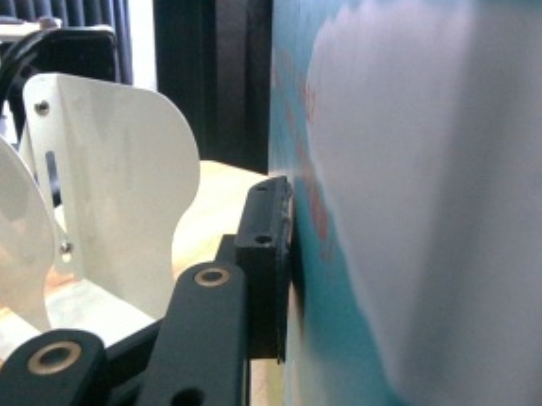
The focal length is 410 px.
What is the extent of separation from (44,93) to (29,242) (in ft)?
0.369

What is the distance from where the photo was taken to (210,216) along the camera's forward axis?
482 millimetres

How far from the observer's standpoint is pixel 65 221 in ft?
1.084

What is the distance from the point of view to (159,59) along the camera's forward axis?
1414mm

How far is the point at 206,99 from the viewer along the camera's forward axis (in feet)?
4.897

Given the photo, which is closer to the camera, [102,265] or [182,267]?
[102,265]

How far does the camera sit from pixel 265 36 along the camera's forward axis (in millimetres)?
1424

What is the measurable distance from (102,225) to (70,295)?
7.1 centimetres

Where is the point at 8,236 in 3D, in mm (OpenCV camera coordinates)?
(-156, 20, 250)

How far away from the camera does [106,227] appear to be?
0.314 metres

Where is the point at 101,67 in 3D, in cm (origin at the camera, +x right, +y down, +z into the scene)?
(-41.9, -33.7, 102.9)

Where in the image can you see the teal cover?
(474, 210)

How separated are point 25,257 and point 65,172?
0.287 feet

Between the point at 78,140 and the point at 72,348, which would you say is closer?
the point at 72,348

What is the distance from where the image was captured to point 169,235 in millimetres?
274

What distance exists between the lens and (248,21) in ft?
4.754

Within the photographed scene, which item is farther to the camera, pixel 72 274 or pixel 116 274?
pixel 72 274

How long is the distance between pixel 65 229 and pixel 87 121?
101mm
